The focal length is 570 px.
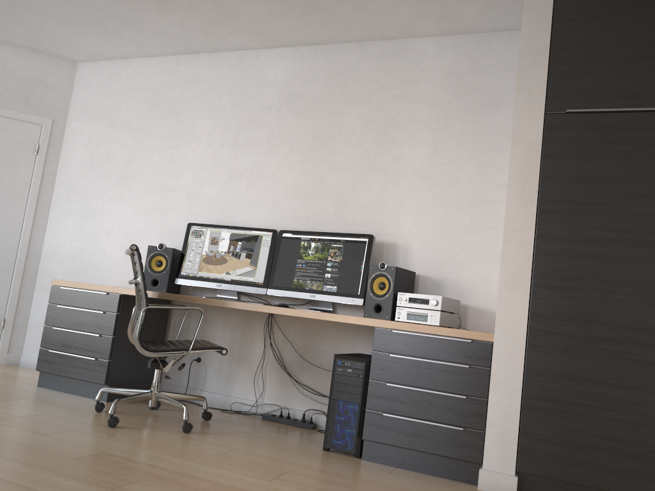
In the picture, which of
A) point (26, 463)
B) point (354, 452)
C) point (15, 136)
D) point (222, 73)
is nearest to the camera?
point (26, 463)

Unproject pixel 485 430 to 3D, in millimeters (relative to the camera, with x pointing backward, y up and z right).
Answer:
(-2797, -913, 777)

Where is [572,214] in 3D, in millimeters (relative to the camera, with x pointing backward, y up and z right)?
(-2792, 153, 1204)

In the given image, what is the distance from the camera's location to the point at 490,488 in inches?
107

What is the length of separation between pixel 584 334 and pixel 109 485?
2161 mm

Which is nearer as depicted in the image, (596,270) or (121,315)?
(596,270)

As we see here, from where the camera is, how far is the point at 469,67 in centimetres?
373

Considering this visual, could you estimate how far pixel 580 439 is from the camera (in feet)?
8.60

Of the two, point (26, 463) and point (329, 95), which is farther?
point (329, 95)

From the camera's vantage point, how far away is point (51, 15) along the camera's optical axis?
4.26 m

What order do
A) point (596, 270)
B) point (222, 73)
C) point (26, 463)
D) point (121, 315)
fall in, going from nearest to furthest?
point (26, 463) < point (596, 270) < point (121, 315) < point (222, 73)

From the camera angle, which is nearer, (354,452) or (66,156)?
(354,452)

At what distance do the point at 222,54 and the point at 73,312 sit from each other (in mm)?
2269

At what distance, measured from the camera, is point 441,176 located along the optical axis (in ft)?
12.1

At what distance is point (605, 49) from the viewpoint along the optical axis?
9.39 feet

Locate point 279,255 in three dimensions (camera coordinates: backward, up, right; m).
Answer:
(-3.90, -0.07, -0.33)

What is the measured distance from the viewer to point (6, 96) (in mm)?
4852

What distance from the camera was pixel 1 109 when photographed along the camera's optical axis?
15.8 ft

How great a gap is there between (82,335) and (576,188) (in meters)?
3.17

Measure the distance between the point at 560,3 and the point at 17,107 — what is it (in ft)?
14.2

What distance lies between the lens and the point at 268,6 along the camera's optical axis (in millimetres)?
3744

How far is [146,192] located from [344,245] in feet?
6.02

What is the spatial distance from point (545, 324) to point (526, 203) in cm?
61
